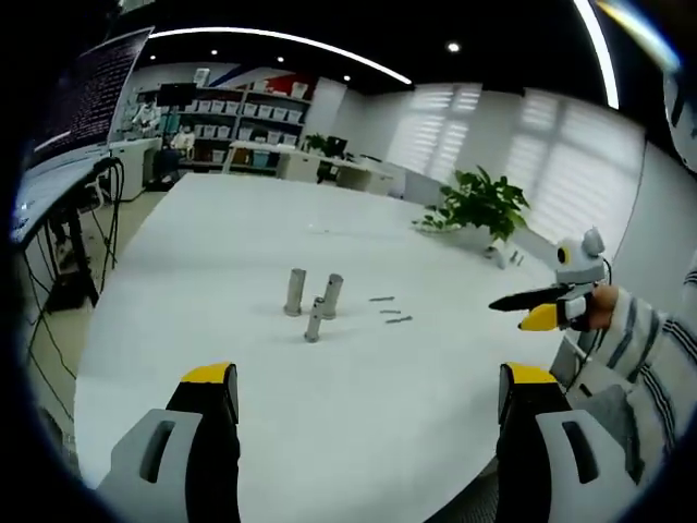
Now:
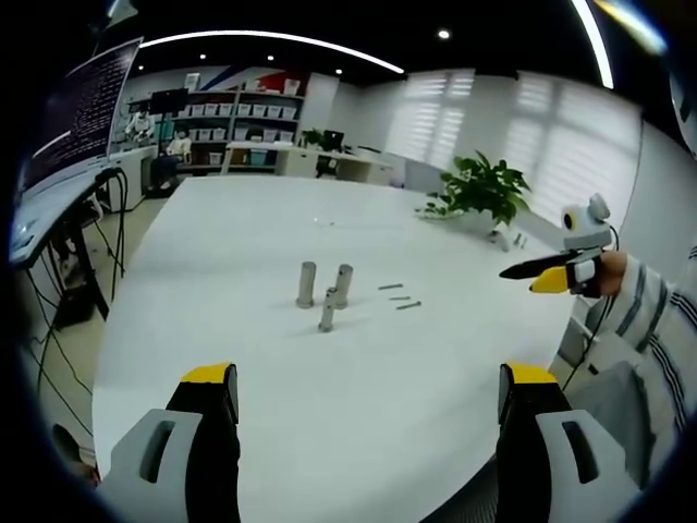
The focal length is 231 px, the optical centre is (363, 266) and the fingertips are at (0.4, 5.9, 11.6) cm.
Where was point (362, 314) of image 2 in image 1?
[350, 326]
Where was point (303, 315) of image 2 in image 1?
[290, 323]
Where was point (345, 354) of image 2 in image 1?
[335, 364]
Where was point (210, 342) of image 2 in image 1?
[198, 342]
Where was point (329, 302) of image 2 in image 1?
[316, 312]
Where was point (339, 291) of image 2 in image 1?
[327, 301]
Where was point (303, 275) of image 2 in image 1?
[292, 281]
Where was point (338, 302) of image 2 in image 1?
[325, 312]
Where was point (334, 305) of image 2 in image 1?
[321, 316]
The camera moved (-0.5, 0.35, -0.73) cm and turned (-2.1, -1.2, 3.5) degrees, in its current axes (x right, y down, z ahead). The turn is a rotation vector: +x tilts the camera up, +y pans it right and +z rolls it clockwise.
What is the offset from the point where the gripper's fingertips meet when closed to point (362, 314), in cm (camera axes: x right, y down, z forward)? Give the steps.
Match in image 1: (350, 326)
Lens distortion: small
Corrected for the turn = (350, 326) rotated by (2.1, 1.2, -3.5) degrees = (358, 318)
Disparity in x = 358 - 362 = -4 px, too small to triangulate
Estimated depth ≈ 33.1 cm
Right of the camera ≈ -0.3 cm
Down from the camera ≈ 6.9 cm
From the fingertips = (right, down, depth) - fingertips = (-0.3, 6.9, 33.1) - (0.4, 5.9, 11.6) = (-0.7, 1.0, 21.5) cm
Between the fingers? no
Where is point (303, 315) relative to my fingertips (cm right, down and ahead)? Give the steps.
Match in image 1: (290, 323)
Lens distortion: small
Corrected for the turn = (290, 323) rotated by (2.1, 1.2, -3.5) degrees = (299, 318)
Disparity in x = 299 - 303 = -4 px, too small to triangulate
Estimated depth ≈ 29.9 cm
Right of the camera ≈ -8.2 cm
Down from the camera ≈ 6.6 cm
From the fingertips = (right, down, depth) - fingertips = (-8.2, 6.6, 29.9) - (0.4, 5.9, 11.6) = (-8.6, 0.7, 18.3) cm
Between the fingers? no
